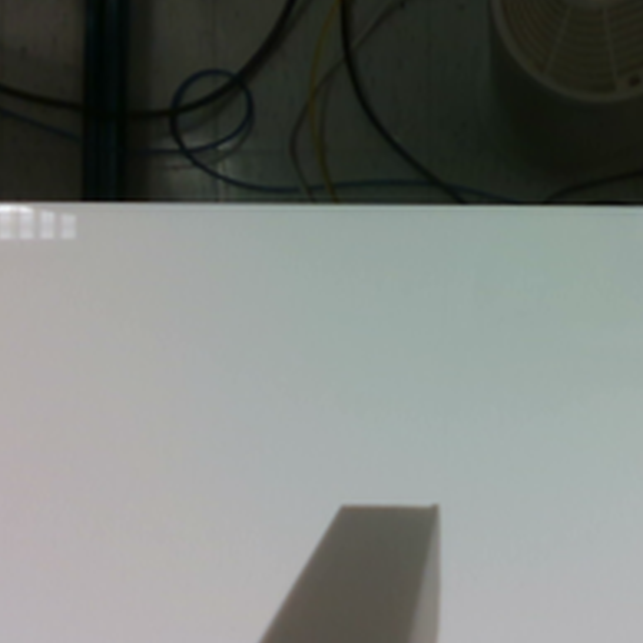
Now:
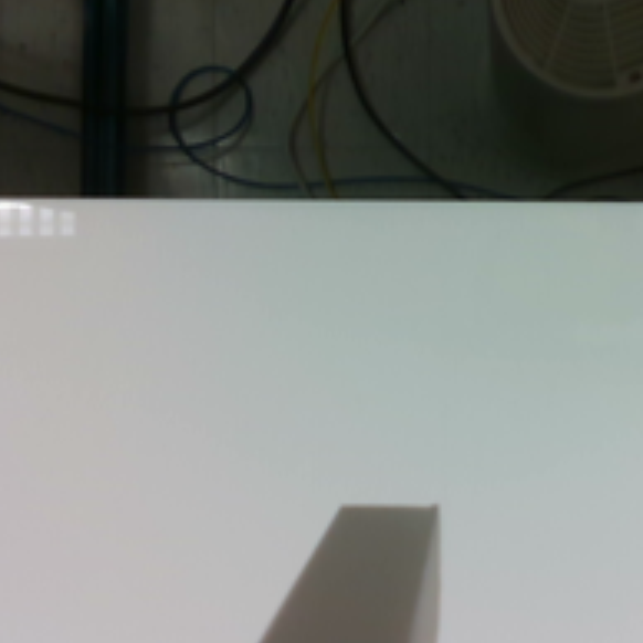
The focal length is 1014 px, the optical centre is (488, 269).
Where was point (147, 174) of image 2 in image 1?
[148, 177]
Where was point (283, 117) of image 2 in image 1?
[283, 121]
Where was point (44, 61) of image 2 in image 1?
[45, 64]
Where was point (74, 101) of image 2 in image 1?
[75, 104]
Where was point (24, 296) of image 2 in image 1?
[25, 299]
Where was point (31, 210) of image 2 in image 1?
[32, 213]
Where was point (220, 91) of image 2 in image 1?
[221, 94]
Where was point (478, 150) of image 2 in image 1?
[478, 154]
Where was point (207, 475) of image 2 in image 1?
[206, 478]
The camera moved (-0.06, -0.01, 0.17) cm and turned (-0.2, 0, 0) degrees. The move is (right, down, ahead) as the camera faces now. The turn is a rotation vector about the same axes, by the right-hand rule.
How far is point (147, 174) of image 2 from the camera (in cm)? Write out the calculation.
Same point in image 1: (148, 177)
Lens distortion: small
With the camera's turn undone = (148, 177) rotated by (0.2, 0, 0) degrees = (148, 173)
Parallax in x = 148 - 147 = 1 px, too small to triangulate
Depth: about 140.6 cm
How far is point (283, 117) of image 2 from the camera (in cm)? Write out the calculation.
Same point in image 1: (283, 121)
Lens distortion: small
With the camera's turn undone = (283, 121) rotated by (0.2, 0, 0) degrees = (283, 117)
Parallax in x = 283 - 283 = 0 px, too small to triangulate
Depth: about 140.2 cm
